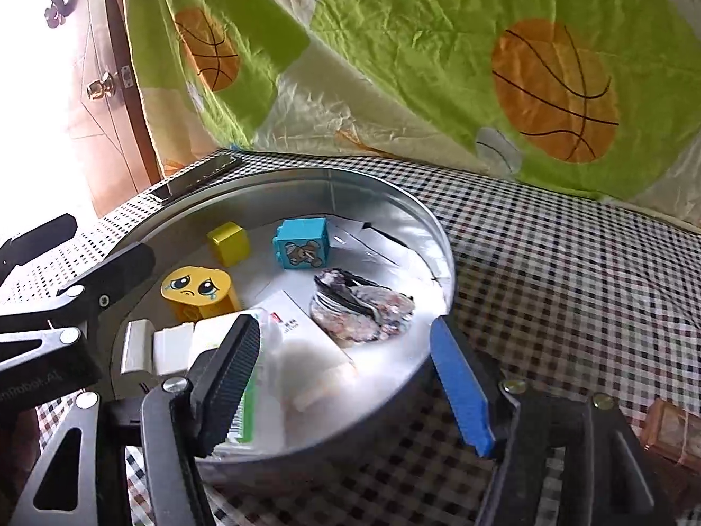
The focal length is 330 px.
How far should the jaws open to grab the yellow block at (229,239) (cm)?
Approx. 3.5 centimeters.
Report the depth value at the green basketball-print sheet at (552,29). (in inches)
Approx. 9.0 inches.
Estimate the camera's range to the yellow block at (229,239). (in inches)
Approx. 10.9 inches.
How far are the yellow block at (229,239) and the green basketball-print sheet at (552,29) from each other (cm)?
Approx. 38.0 centimeters.
